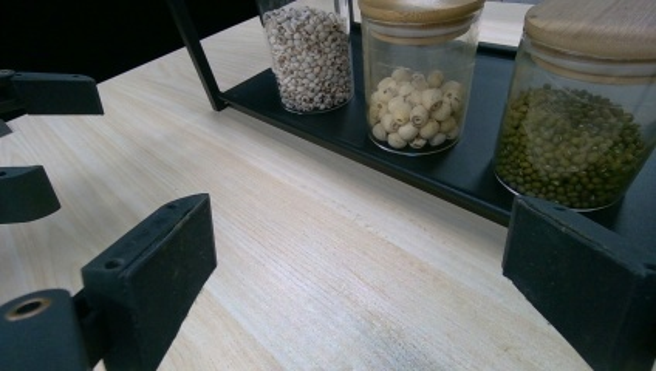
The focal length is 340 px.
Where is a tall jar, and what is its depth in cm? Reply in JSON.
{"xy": [420, 34], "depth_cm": 18.3}
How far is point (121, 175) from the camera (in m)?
0.279
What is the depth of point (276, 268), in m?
0.190
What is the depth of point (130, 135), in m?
0.330
